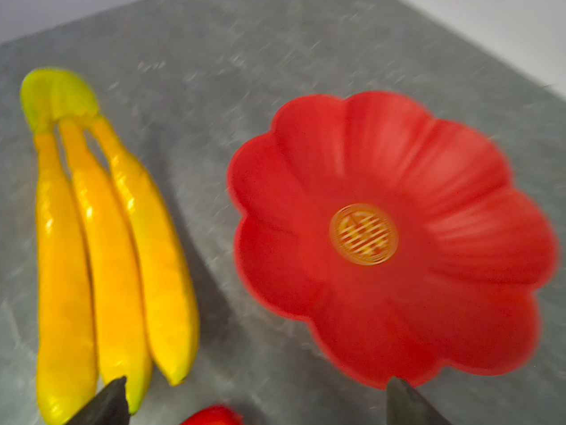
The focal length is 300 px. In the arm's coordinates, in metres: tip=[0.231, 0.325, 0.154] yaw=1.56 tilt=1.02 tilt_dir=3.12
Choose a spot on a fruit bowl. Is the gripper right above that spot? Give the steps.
Fruit bowl: pixel (393, 243)
Going straight down, the gripper lands at: (248, 413)
Offset right in the image: about 0.133 m
Offset up in the image: about 0.126 m
Image right, in the arm's axes = (cos(yaw), sin(yaw)) = (cos(1.56), sin(1.56)) = (0.011, 1.000)
Image up, in the arm's axes = (-sin(yaw), cos(yaw)) = (-1.000, 0.011)
Move = offset right * image right + offset up * image up = 0.133 * (0.011, 1.000) + 0.126 * (-1.000, 0.011) = (-0.125, 0.134) m
New position = tip + move = (0.231, 0.325) + (-0.125, 0.134) = (0.106, 0.459) m
Length of the move = sqrt((-0.125)^2 + 0.134^2) = 0.183 m
Lined up (within 0.02 m)? 0.183 >= 0.02, so no
